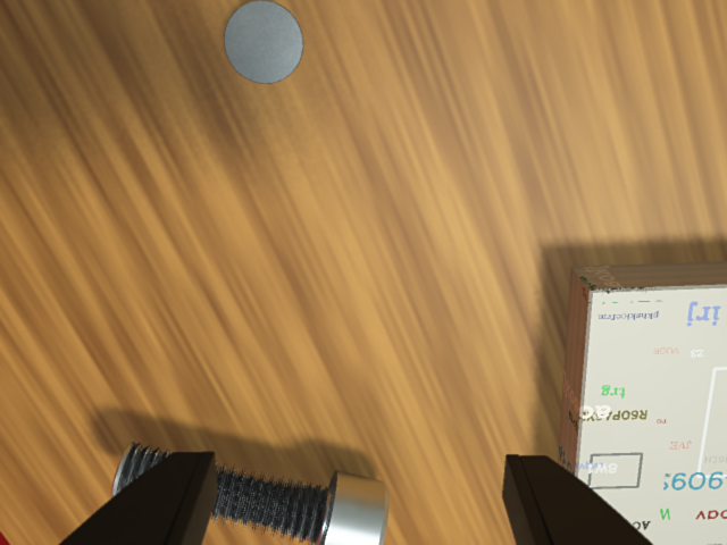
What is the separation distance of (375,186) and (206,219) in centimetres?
5.2

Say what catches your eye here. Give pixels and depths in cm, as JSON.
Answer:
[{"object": "bolt", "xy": [286, 508], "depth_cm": 21.3}, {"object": "coin", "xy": [264, 41], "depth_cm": 18.3}]

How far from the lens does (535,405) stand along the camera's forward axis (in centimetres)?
22.5

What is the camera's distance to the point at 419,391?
0.732 ft

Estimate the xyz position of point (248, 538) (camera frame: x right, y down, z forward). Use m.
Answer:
(-0.042, 0.098, 0.245)

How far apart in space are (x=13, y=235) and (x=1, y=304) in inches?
0.96

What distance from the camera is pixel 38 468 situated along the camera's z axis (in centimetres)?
23.6

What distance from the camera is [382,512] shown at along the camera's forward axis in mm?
212

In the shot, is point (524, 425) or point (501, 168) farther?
point (524, 425)

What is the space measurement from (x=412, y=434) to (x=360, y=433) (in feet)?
0.059

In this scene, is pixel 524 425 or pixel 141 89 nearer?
pixel 141 89

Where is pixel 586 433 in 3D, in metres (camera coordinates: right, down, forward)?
(0.068, 0.049, 0.204)

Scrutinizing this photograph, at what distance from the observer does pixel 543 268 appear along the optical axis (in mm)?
208

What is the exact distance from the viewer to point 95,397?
22.5 cm

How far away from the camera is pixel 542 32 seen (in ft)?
0.603

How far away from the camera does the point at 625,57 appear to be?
7.32 inches

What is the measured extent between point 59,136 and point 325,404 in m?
0.117
